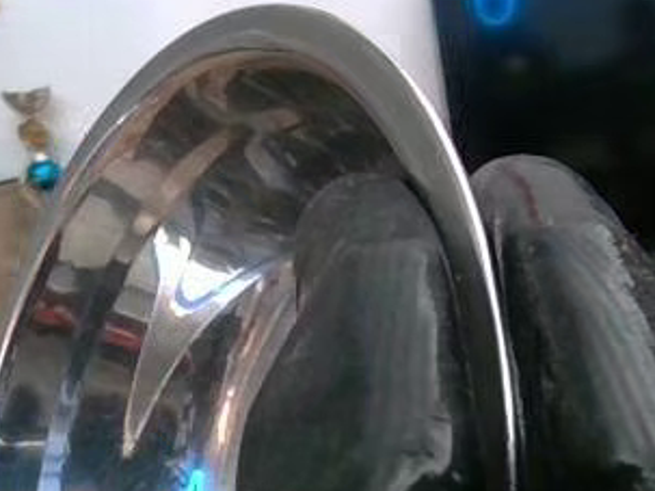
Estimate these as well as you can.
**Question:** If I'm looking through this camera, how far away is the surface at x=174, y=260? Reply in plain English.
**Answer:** Along the camera's viewing axis, the surface at x=174, y=260 is 172 mm out.

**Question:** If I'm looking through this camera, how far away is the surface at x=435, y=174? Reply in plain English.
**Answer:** Along the camera's viewing axis, the surface at x=435, y=174 is 83 mm out.

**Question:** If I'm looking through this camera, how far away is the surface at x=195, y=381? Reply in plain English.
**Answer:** Along the camera's viewing axis, the surface at x=195, y=381 is 174 mm out.

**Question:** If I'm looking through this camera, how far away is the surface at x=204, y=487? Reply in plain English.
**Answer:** Along the camera's viewing axis, the surface at x=204, y=487 is 172 mm out.

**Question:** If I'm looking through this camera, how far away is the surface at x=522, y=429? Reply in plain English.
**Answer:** Along the camera's viewing axis, the surface at x=522, y=429 is 67 mm out.

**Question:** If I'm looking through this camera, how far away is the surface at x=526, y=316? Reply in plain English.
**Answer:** Along the camera's viewing axis, the surface at x=526, y=316 is 68 mm out.

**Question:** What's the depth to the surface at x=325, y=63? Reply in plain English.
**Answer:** The estimated depth of the surface at x=325, y=63 from the camera is 108 mm.

